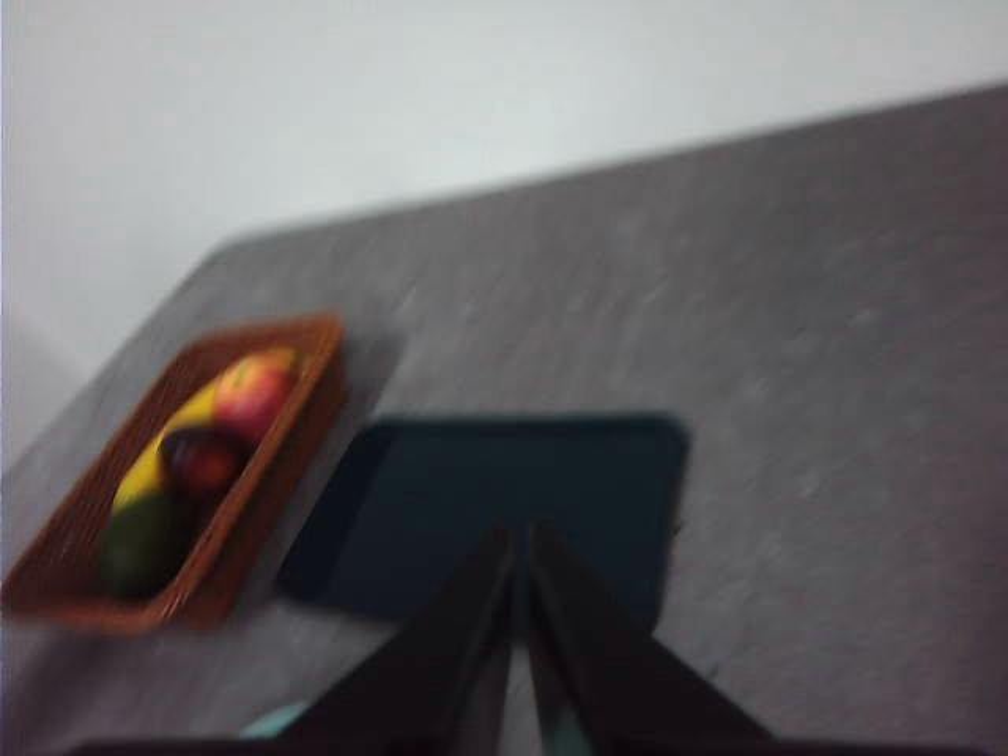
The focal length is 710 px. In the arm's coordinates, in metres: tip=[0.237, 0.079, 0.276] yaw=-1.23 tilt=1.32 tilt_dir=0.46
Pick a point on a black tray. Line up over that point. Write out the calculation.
Black tray: at (474, 490)
Going straight down, the gripper lands: below the image
Gap right in the image: about -0.135 m
Gap up in the image: about 0.264 m
Image right, in the arm's axes = (cos(yaw), sin(yaw)) = (cos(-1.23), sin(-1.23)) = (0.334, -0.942)
Image up, in the arm's axes = (-sin(yaw), cos(yaw)) = (0.942, 0.334)
Move = gap right * image right + gap up * image up = -0.135 * (0.334, -0.942) + 0.264 * (0.942, 0.334) = (0.204, 0.215) m
Target = tip + move = (0.237, 0.079) + (0.204, 0.215) = (0.441, 0.294) m
Length of the move = sqrt(0.204^2 + 0.215^2) = 0.296 m
Lined up already (within 0.02 m)? 0.296 >= 0.02, so no
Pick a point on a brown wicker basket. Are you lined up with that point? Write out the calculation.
Brown wicker basket: at (238, 552)
Going straight down, the gripper lands: below the image
Gap right in the image: about -0.304 m
Gap up in the image: about 0.245 m
Image right, in the arm's axes = (cos(yaw), sin(yaw)) = (cos(-1.23), sin(-1.23)) = (0.334, -0.942)
Image up, in the arm's axes = (-sin(yaw), cos(yaw)) = (0.942, 0.334)
Move = gap right * image right + gap up * image up = -0.304 * (0.334, -0.942) + 0.245 * (0.942, 0.334) = (0.129, 0.368) m
Target = tip + move = (0.237, 0.079) + (0.129, 0.368) = (0.366, 0.447) m
Length of the move = sqrt(0.129^2 + 0.368^2) = 0.390 m
Lined up (within 0.02 m)? 0.390 >= 0.02, so no
